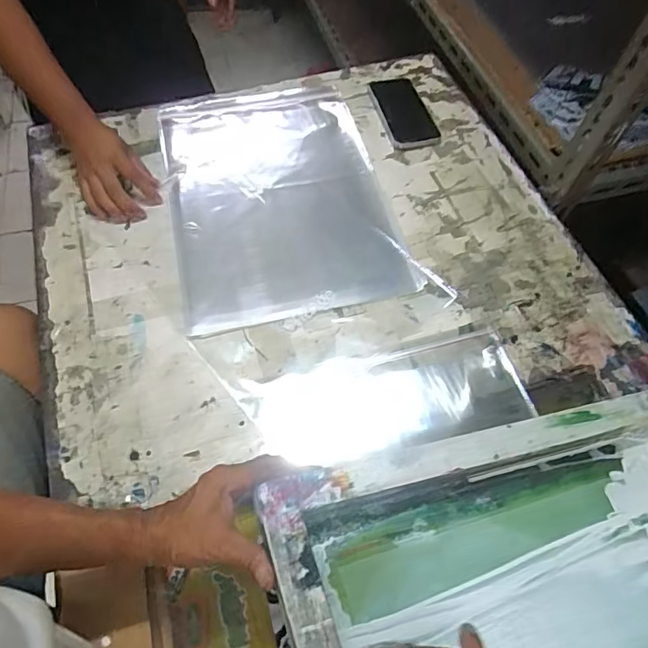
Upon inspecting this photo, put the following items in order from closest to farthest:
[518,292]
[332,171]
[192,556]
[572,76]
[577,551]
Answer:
1. [192,556]
2. [577,551]
3. [518,292]
4. [332,171]
5. [572,76]

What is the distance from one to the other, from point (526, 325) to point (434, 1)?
747mm

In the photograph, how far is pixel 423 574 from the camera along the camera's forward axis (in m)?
0.42

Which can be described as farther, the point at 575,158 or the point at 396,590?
the point at 575,158

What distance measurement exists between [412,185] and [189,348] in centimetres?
40.3

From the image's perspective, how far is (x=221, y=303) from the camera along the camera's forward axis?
0.64 metres

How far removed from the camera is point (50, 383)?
1.870 ft

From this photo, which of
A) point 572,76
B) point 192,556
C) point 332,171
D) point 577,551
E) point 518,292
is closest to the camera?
point 192,556

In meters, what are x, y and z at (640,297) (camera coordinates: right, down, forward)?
(0.541, -0.045, 0.866)

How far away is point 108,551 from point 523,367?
0.47 meters

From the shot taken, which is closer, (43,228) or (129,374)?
(129,374)

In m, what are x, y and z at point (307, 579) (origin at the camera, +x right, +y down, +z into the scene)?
(-0.012, 0.191, 0.374)

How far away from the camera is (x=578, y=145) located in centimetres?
68.1

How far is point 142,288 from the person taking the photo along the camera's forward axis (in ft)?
2.09

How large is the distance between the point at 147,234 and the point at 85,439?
11.49 inches

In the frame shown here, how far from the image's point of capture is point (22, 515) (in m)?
0.37

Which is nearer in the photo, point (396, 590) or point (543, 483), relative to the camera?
point (396, 590)

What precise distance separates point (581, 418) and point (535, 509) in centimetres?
10.2

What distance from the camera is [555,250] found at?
698mm

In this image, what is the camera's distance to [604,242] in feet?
2.87

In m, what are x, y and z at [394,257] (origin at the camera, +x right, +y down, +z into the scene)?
(0.094, -0.090, 0.677)

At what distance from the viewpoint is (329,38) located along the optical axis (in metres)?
1.98

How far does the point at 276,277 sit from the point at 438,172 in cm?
31.4
